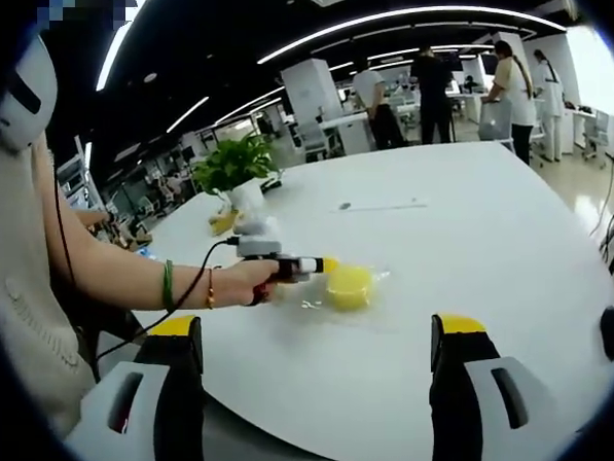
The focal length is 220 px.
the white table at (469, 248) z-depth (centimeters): 33.8
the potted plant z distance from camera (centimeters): 74.6
